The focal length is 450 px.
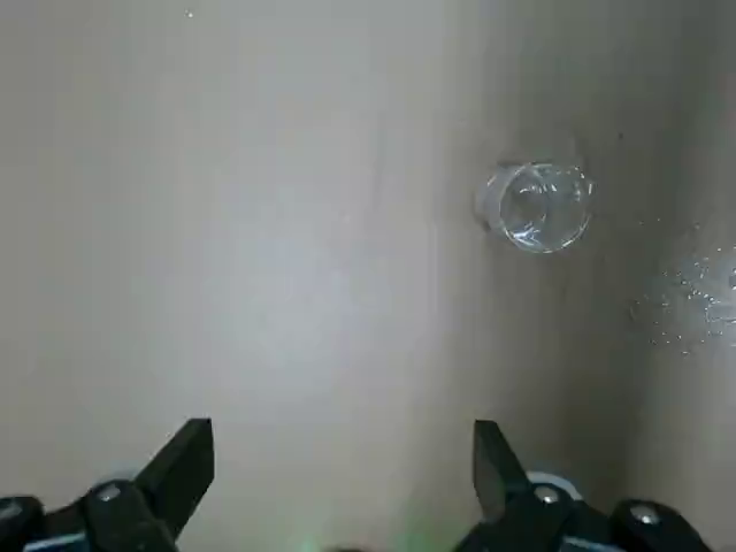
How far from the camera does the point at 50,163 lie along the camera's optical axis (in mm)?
577

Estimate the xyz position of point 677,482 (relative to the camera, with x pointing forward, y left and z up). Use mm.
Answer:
(633, -441, -287)

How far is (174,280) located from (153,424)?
0.23 metres

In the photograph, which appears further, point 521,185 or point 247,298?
point 247,298

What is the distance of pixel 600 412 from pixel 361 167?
0.47 meters

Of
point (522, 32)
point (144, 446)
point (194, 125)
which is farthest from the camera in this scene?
point (144, 446)

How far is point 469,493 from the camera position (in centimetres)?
65.3

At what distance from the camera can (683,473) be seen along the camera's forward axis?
0.63m

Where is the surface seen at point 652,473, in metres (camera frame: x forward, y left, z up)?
(0.632, -0.404, -0.273)

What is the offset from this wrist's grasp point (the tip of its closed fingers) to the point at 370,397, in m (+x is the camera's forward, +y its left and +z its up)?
(0.471, -0.009, -0.111)

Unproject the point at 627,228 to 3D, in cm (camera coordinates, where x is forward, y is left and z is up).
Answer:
(56.2, -32.6, 6.9)

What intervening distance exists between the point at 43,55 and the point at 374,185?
0.44 m

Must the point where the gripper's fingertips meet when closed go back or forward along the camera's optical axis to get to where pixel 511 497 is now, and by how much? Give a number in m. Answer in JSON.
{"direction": "back", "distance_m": 0.052}

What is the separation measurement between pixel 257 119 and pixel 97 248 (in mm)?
281

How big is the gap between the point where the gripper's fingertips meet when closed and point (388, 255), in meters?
0.44

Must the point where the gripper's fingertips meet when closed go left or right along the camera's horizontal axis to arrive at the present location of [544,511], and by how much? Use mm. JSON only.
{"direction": "right", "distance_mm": 44}

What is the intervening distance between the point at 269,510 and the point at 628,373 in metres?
0.56

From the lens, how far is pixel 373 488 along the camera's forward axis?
0.66m

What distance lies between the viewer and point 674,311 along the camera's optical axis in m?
0.58

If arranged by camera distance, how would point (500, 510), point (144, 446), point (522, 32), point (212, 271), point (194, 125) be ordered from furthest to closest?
point (144, 446), point (212, 271), point (194, 125), point (522, 32), point (500, 510)

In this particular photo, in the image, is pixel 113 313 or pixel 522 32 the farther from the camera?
pixel 113 313

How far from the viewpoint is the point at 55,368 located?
2.098 feet

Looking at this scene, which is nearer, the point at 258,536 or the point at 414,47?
the point at 414,47

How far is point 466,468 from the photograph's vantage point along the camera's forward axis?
644 millimetres

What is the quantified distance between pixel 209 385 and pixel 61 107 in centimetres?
41.1

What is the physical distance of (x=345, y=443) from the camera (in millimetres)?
644

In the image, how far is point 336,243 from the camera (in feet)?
1.91
